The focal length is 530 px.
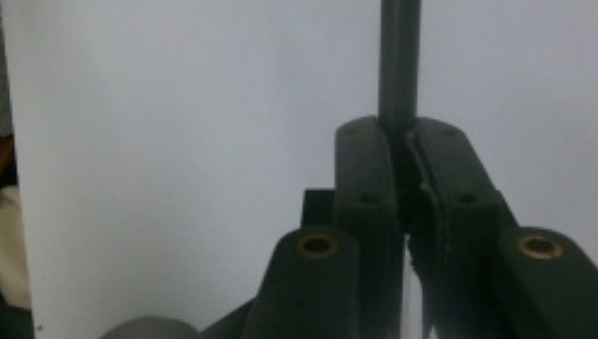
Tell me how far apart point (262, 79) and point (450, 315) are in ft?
0.586

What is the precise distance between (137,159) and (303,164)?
7.5 centimetres

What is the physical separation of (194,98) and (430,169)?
0.179 m

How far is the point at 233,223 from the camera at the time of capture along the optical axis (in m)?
0.216

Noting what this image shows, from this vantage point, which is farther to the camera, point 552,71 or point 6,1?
point 6,1

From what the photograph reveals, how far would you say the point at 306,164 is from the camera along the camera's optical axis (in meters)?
0.218

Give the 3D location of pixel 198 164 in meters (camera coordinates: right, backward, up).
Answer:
(-0.042, -0.230, 0.002)

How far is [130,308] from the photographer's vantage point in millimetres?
212

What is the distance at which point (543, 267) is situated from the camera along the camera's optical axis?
0.063m

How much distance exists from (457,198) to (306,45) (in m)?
0.179

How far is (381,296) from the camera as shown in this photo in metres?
0.077

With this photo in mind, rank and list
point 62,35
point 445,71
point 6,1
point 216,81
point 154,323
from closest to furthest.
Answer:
point 154,323 → point 445,71 → point 216,81 → point 62,35 → point 6,1

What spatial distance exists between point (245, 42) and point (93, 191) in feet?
0.307

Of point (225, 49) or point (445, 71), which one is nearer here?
point (445, 71)

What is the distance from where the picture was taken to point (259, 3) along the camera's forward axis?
257mm

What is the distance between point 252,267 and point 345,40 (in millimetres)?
107

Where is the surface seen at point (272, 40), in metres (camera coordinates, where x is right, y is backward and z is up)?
(-0.012, -0.247, 0.061)

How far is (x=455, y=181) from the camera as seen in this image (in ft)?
0.252

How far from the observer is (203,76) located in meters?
0.248

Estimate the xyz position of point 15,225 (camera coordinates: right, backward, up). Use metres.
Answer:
(-0.180, -0.361, -0.035)

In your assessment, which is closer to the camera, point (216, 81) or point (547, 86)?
point (547, 86)

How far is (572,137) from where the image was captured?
0.639ft

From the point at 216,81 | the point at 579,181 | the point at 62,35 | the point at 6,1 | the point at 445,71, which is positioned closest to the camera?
the point at 579,181
